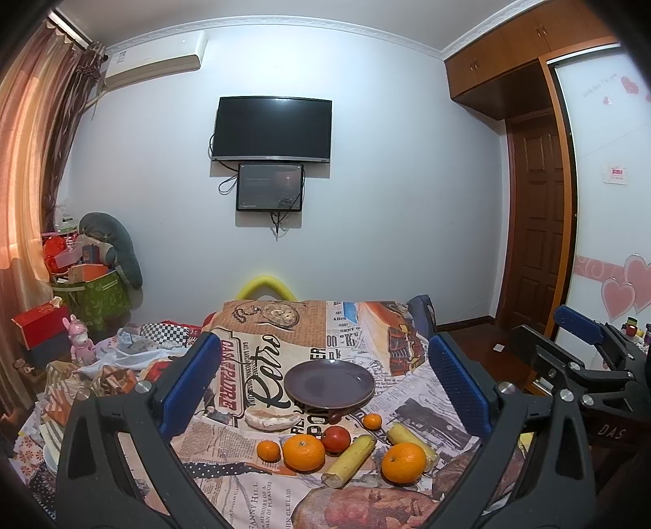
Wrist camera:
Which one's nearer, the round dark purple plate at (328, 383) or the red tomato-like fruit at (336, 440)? The red tomato-like fruit
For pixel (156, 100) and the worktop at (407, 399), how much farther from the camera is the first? 0.705m
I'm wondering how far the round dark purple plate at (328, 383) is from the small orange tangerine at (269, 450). 0.235m
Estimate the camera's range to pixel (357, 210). 1.596m
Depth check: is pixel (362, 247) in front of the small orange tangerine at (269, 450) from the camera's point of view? No
